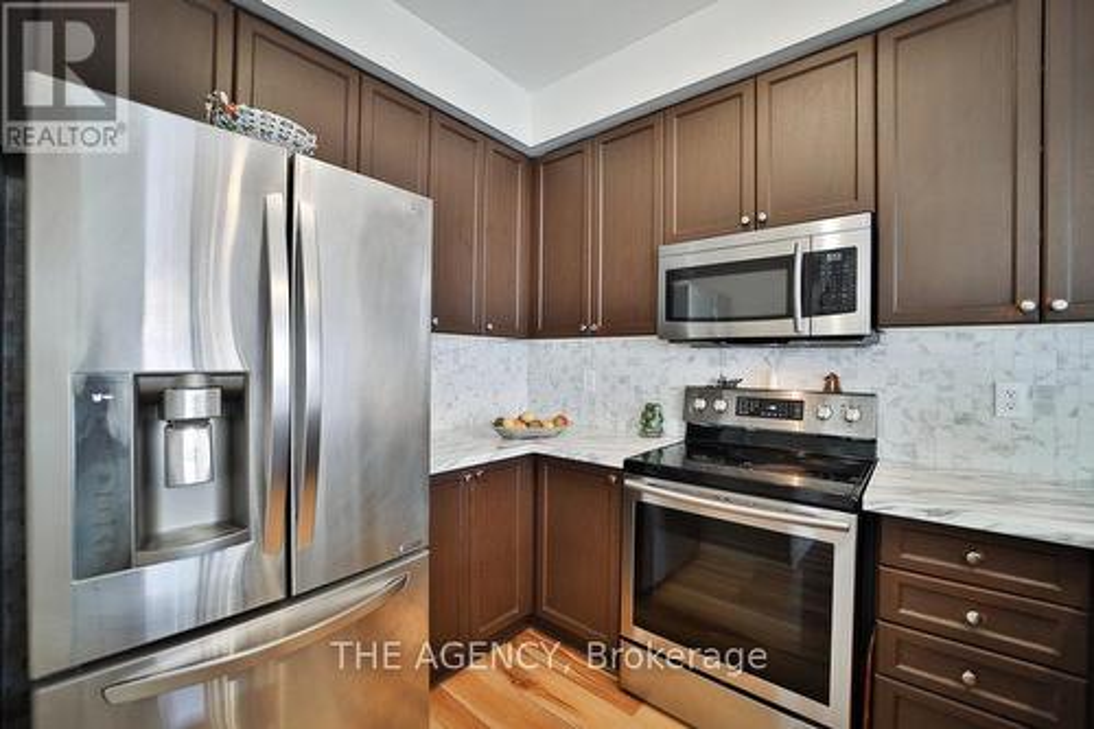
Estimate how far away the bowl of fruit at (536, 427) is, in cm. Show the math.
Edge pixels: (491, 425), (570, 425)
Actual size: about 37.8 cm
Apparent size = 570 - 491 = 79 px
Focal length: about 480 px
Depth = focal length * actual size / apparent size = 480 * 37.8 / 79 = 229.7 cm
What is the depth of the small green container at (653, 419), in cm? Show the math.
Edge pixels: (651, 402), (651, 437)
Actual size: about 17.5 cm
Apparent size = 437 - 402 = 35 px
Depth = focal length * actual size / apparent size = 480 * 17.5 / 35 = 240.0 cm
